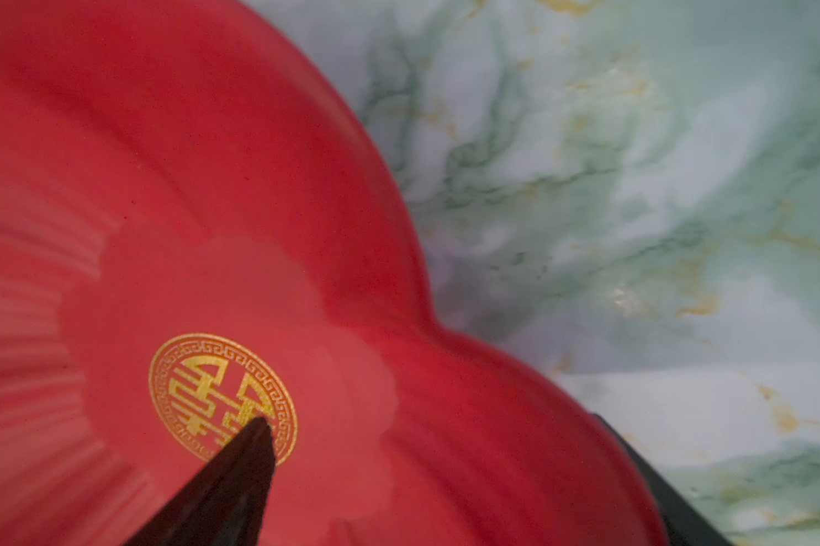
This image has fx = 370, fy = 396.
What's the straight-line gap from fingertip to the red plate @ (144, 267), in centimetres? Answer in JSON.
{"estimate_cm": 9.2}
